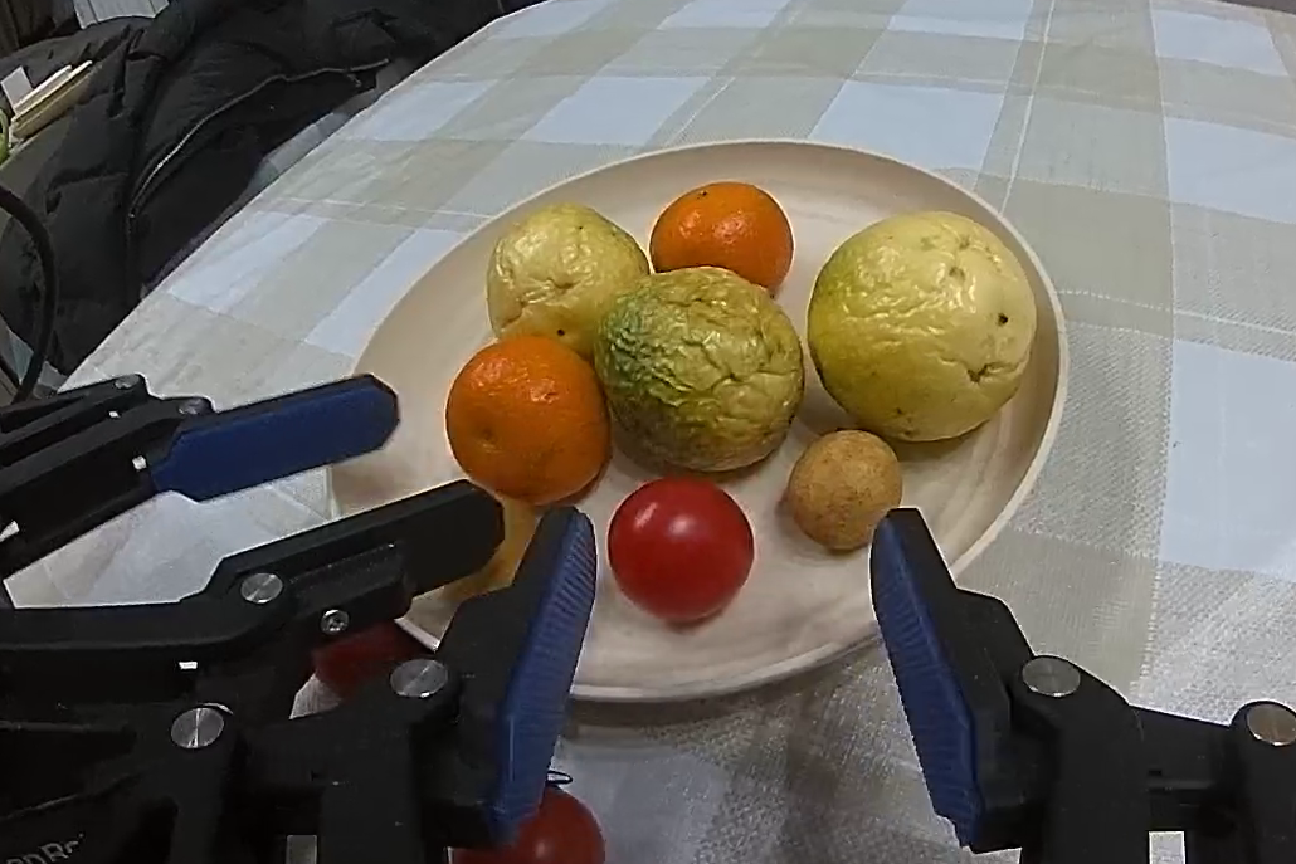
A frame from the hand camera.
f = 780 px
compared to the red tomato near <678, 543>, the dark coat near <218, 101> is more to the left in this shot.
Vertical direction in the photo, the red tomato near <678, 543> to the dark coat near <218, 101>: up.
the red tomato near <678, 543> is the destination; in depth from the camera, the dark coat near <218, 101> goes closer
